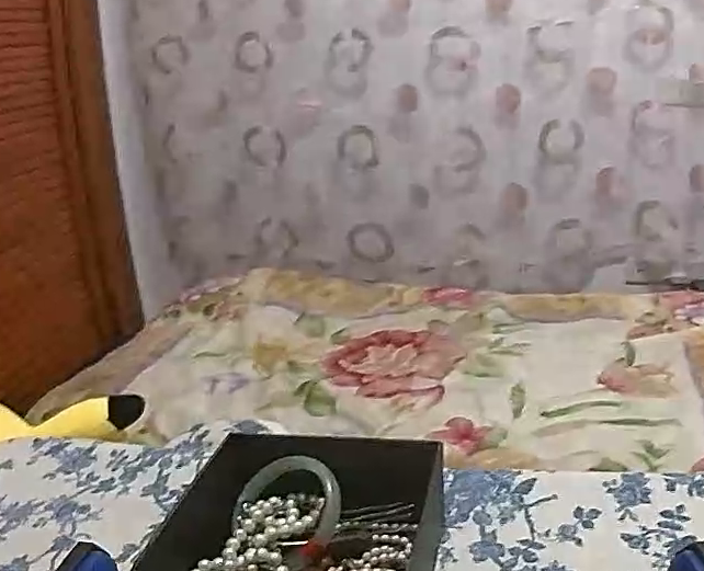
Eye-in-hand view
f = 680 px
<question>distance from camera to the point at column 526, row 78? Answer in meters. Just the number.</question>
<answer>2.015</answer>
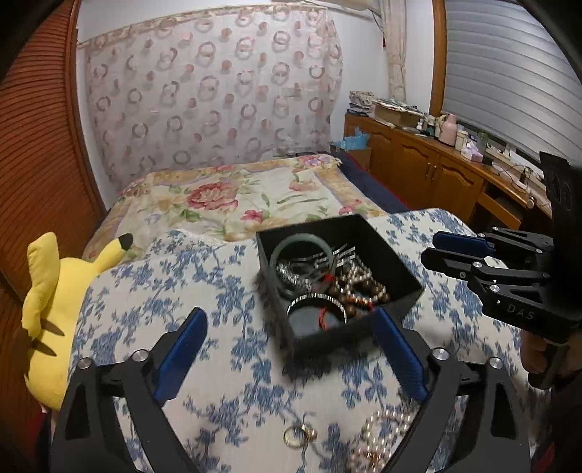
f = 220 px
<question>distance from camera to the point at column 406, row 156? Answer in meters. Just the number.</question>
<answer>1.398</answer>
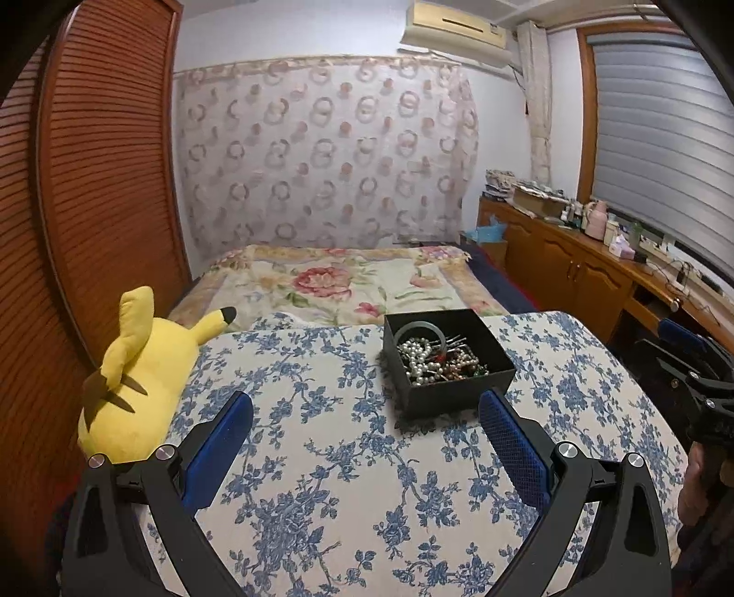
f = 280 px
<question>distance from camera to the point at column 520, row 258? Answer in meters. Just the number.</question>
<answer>1.736</answer>
